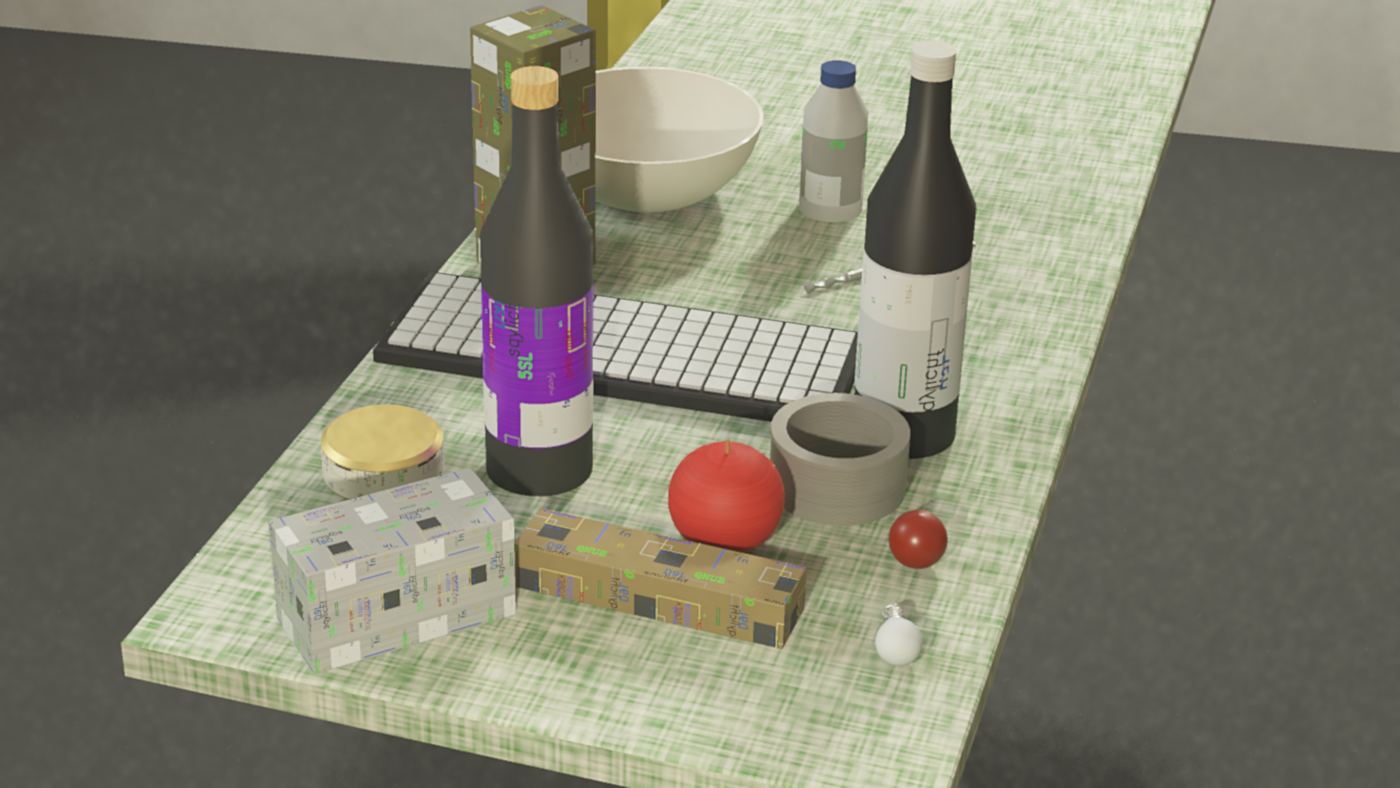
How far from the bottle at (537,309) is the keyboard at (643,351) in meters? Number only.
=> 0.23
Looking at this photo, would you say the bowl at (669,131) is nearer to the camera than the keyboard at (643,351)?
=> no
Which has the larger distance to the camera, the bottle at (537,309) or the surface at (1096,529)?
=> surface at (1096,529)
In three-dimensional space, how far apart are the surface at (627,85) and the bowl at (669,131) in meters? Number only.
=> 0.06
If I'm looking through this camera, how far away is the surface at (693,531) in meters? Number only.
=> 1.59
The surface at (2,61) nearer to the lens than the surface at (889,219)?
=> no
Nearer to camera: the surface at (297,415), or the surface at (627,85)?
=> surface at (627,85)
